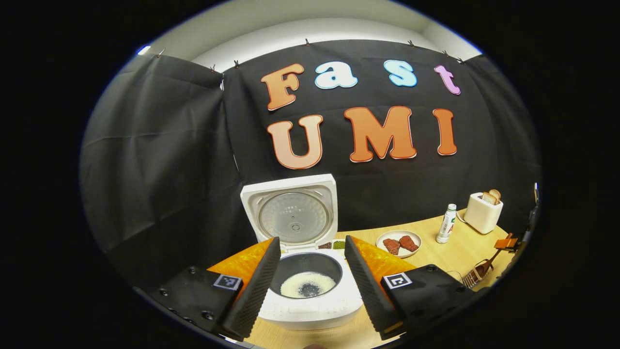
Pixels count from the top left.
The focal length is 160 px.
From the camera, how far is the surface at [350, 258]? Answer: Around 11.8 cm.
Work out how far the surface at [248, 65] is from the camera's viewpoint. Answer: Around 79.1 cm.
Find the distance between the surface at [229, 235] and the camera. Answer: Around 76.8 cm.
the depth at the surface at [196, 159]? Answer: Around 63.0 cm.
What is the distance between the camera and the surface at [233, 157]? Answer: Around 95.5 cm.
If you measured straight from the surface at [233, 157] to the surface at [248, 65] with a ruler, what would you get? Answer: Around 80.0 cm.
